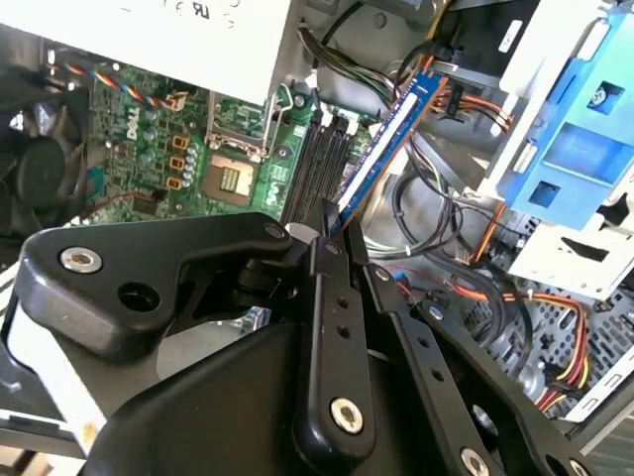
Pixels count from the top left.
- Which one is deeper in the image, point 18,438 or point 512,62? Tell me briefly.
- Of point 512,62 and point 18,438, the more distant from the viewpoint is point 18,438.
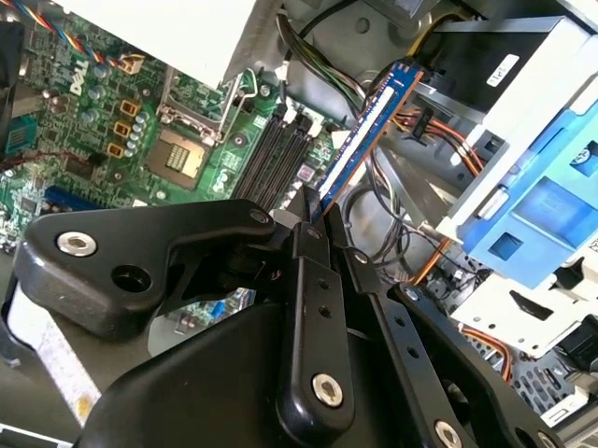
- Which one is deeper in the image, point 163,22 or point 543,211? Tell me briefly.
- Of point 543,211 and point 163,22, the more distant from the viewpoint is point 543,211.
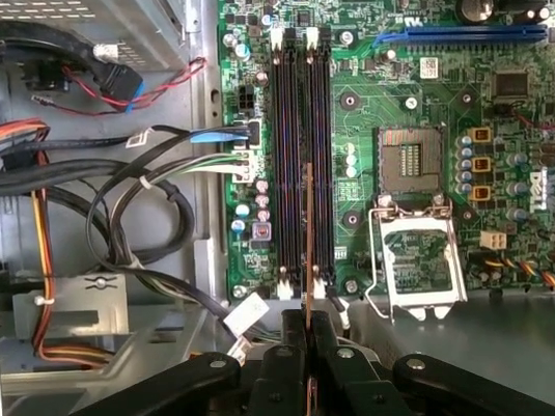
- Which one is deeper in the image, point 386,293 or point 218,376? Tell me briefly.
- Of point 218,376 and point 386,293, the more distant from the viewpoint is point 386,293.
